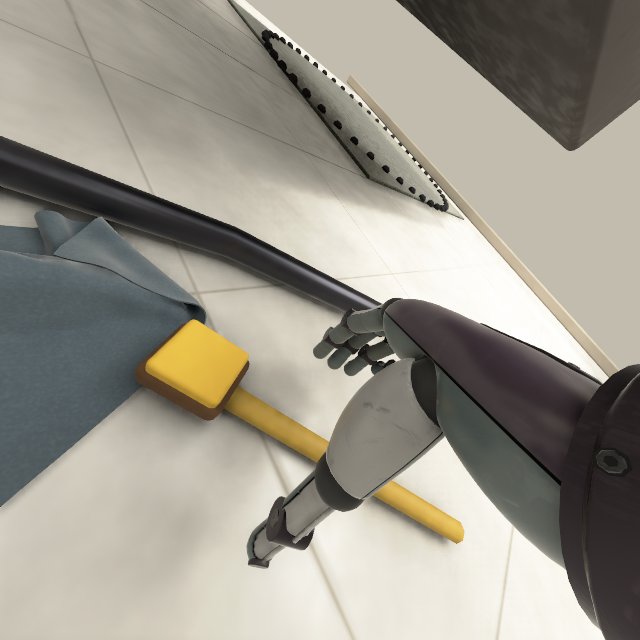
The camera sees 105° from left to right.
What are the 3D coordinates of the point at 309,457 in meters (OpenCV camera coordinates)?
(-0.009, 0.112, 0.199)

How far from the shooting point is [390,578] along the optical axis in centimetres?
19.5

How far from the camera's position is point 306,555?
172 mm

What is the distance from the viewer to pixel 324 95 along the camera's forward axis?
1.157 metres

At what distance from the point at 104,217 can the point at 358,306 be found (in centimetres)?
27.6

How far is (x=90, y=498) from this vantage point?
13.2cm

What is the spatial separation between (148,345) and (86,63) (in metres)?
0.428

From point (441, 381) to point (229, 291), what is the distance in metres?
0.232

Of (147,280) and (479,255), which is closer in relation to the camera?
(147,280)

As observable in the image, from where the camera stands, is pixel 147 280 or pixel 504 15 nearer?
pixel 147 280

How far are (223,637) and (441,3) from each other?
115.4cm

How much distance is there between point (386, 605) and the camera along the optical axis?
18.3cm

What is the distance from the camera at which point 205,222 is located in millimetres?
241

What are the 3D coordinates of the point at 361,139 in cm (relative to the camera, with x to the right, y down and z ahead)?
(18.4, -80.2, 108.3)

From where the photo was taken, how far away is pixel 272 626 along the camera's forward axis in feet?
0.473

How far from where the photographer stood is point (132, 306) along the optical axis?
0.600ft

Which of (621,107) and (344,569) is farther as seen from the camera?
(621,107)

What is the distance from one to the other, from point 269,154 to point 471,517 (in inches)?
26.08

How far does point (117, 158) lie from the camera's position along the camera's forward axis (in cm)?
26.8

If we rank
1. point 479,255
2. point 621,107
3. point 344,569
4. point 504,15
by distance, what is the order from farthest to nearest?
point 479,255, point 621,107, point 504,15, point 344,569

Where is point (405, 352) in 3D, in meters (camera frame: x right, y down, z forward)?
(0.033, 0.013, 0.095)

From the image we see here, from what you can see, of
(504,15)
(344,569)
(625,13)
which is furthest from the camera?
(504,15)

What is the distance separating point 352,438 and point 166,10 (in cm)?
104.8
